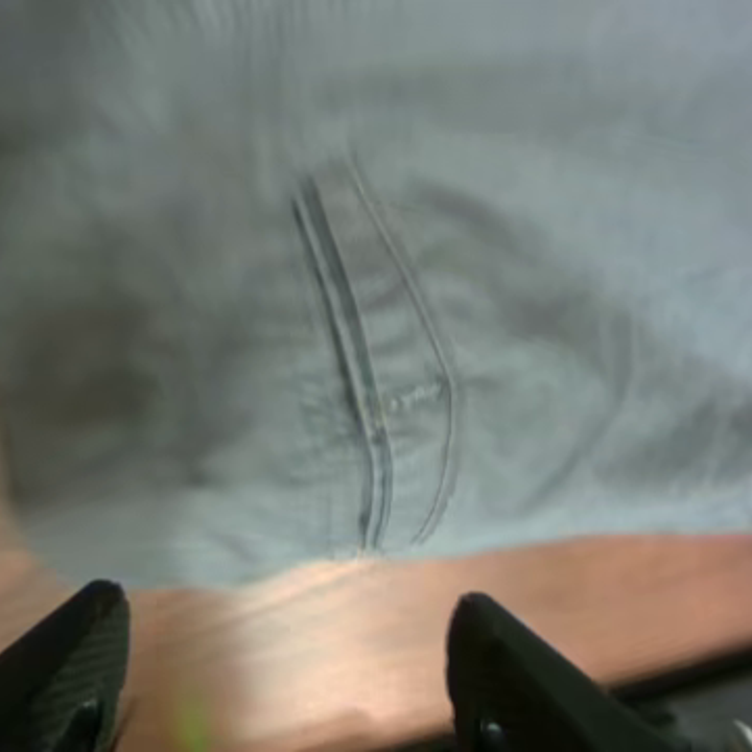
From the end effector fingertips to the grey fabric at (460, 274) it is 6in.
